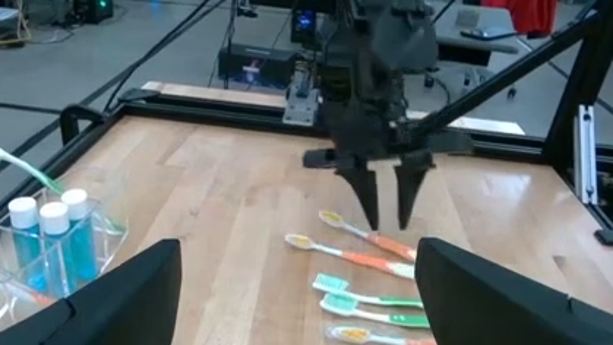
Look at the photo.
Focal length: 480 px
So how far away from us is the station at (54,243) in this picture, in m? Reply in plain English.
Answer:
The distance from the camera to the station at (54,243) is 0.387 metres.
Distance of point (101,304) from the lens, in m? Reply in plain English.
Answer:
Point (101,304) lies at roughly 0.069 metres from the camera.
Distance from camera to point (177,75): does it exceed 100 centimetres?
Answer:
Yep
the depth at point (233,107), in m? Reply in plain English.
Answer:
The range from the camera to point (233,107) is 0.838 metres.
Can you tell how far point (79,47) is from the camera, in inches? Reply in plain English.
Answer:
Looking through the camera, point (79,47) is about 146.2 inches away.
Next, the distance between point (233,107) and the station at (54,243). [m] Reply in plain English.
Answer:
Point (233,107) and the station at (54,243) sit about 0.492 metres from each other.
